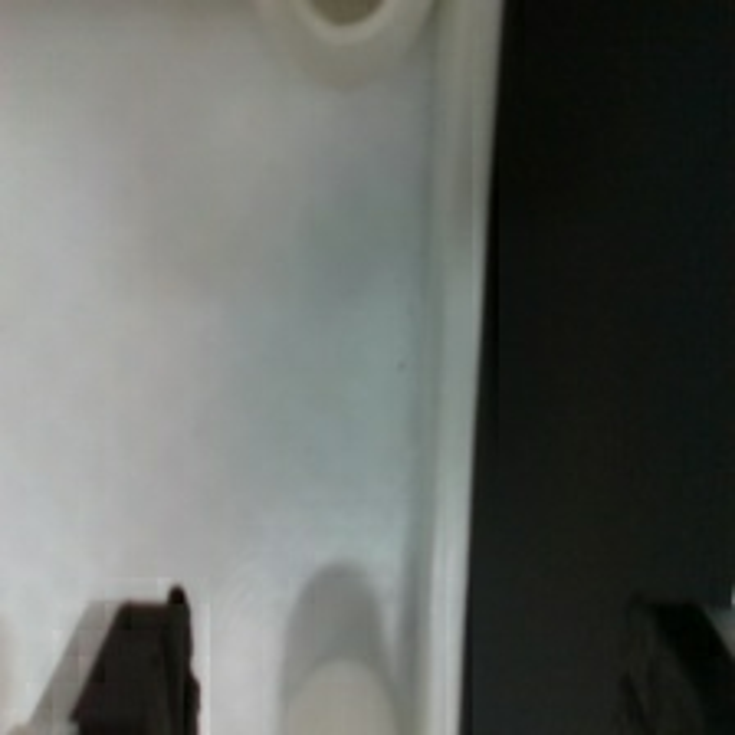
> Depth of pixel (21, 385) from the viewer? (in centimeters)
12.3 cm
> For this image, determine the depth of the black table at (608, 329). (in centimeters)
12.9 cm
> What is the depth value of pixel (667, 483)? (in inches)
5.4 in
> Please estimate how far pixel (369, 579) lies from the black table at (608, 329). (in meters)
0.070 m
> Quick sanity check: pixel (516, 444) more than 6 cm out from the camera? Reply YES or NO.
YES
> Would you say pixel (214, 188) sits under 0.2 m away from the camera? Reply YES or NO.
YES
